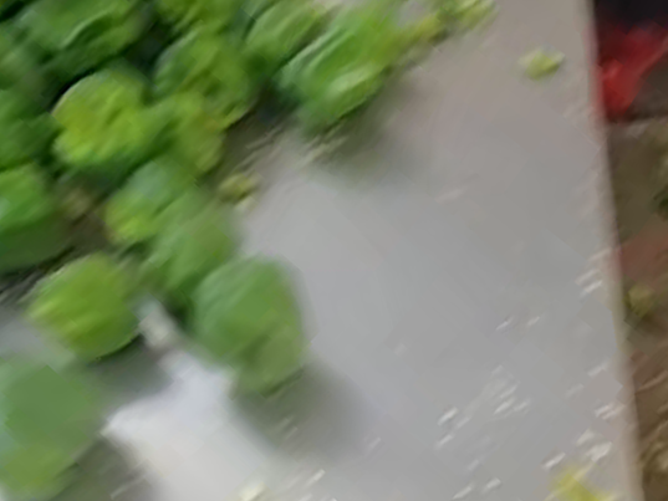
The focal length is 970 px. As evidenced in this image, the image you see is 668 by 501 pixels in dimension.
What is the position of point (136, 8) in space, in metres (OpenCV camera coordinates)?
(-0.208, -0.255, 1.033)

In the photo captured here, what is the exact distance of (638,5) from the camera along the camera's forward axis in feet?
5.154

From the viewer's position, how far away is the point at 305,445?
2.323 feet

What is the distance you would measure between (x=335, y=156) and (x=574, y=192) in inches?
9.63

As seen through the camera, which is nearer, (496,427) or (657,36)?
(496,427)

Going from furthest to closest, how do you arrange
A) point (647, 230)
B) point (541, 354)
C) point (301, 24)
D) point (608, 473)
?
point (647, 230)
point (301, 24)
point (541, 354)
point (608, 473)

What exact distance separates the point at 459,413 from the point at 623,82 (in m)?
0.904

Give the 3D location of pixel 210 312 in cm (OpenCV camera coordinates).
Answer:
(-9.0, 4.6, 72.0)

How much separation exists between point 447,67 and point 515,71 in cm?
8.4

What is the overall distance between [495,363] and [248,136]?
38.4 centimetres

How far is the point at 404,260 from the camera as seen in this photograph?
842 millimetres

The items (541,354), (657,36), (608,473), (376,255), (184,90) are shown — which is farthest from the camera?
(657,36)

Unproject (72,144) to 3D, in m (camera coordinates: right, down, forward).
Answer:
(-0.236, -0.096, 0.891)

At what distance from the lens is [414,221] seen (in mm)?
885

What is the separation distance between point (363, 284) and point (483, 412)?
166 mm

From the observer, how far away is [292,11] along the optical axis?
108.3 cm

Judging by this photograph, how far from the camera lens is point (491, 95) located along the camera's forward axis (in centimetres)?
98.8

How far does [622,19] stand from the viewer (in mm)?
1580

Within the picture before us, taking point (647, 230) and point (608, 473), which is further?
point (647, 230)

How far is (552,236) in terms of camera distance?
824 mm

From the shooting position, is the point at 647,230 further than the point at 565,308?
Yes

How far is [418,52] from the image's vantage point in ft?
3.566

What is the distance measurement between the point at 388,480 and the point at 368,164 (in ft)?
1.236
